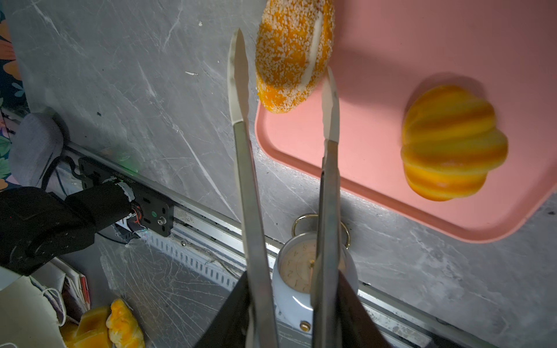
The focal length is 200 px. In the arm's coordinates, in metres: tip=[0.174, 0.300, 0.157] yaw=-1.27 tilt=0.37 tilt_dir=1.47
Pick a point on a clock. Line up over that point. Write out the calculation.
Clock: pixel (292, 270)
Going straight down, the gripper lands at: (331, 174)
Gap right in the picture ≈ -0.023 m
Gap up in the picture ≈ -0.073 m
Picture right, in the arm's axes = (cos(yaw), sin(yaw)) = (cos(-1.27), sin(-1.27)) = (0.296, -0.955)
Picture up, in the arm's axes = (-sin(yaw), cos(yaw)) = (0.955, 0.296)
Move = gap right * picture right + gap up * picture up = -0.023 * (0.296, -0.955) + (-0.073) * (0.955, 0.296) = (-0.077, 0.000) m
Target = tip + move = (0.174, 0.300) + (-0.077, 0.000) = (0.097, 0.300) m
Distance to move = sqrt((-0.077)^2 + 0.000^2) = 0.077 m
Lined up to begin with (within 0.02 m)? 0.077 >= 0.02, so no
